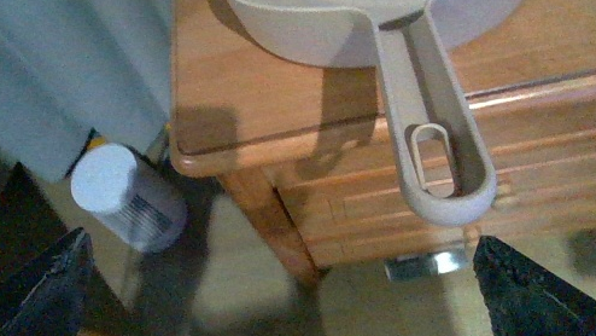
- I'm curious how wide the white bottle located at [126, 197] is. Answer in inches. Leave out the unit.
= 4.8
- Could you tell me how long the white bottle located at [126, 197] is in the real world, in inches? Leave out the unit.
= 8.4
